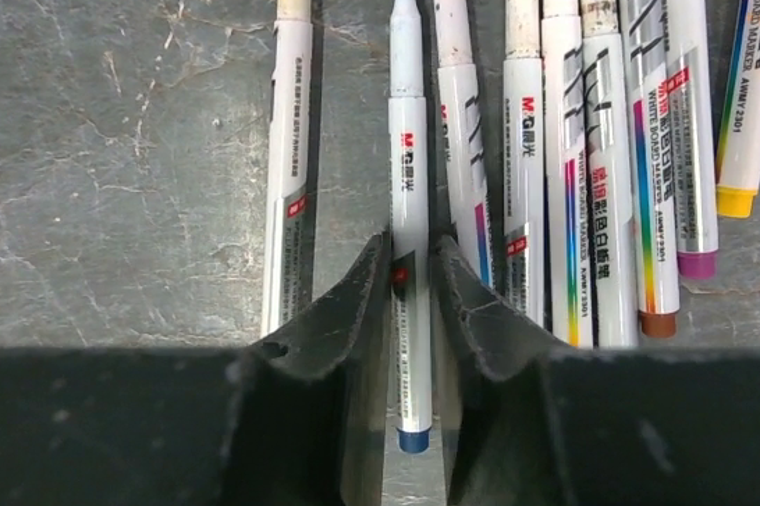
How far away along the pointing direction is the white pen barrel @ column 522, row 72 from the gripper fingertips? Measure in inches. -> The white pen barrel @ column 522, row 72 is 1.1 in ahead.
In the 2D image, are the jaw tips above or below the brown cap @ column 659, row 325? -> The jaw tips appear above the brown cap @ column 659, row 325 in the 2D image.
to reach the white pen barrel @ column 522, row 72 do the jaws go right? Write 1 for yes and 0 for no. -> 1
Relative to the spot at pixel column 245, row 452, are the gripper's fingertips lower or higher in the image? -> In the image, the gripper's fingertips appear higher than the spot at pixel column 245, row 452.
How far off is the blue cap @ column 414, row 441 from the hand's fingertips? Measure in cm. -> 5.3 cm away.
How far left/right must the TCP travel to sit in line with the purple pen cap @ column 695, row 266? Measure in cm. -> Probably 7.4 cm right.
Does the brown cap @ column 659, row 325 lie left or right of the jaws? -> The answer is right.
